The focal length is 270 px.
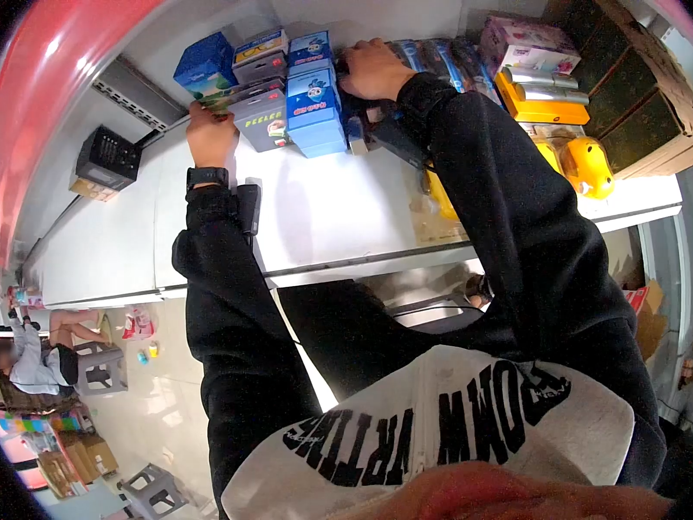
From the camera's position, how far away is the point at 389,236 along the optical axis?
332mm

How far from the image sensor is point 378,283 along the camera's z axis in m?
1.084

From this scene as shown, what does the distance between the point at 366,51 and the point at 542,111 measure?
271 millimetres

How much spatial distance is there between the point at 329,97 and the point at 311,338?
1.405 ft

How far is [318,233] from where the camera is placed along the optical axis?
0.351 metres

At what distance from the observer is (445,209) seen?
10.93 inches

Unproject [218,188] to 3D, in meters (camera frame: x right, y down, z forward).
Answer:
(-0.179, -0.097, 0.332)

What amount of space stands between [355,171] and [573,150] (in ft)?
1.079

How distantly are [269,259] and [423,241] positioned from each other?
0.681 feet

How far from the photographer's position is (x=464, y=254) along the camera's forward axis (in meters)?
0.340

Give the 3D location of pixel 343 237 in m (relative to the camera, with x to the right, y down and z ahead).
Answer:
(-0.004, -0.028, 0.345)

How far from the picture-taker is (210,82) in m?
0.282

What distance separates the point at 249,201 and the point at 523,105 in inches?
16.42

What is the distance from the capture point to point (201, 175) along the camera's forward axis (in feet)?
1.053

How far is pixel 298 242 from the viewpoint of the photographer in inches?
14.03

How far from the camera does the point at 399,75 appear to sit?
9.50 inches

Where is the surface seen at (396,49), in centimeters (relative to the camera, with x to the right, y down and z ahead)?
(8.2, -36.2, 34.7)

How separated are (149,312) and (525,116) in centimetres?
175.7
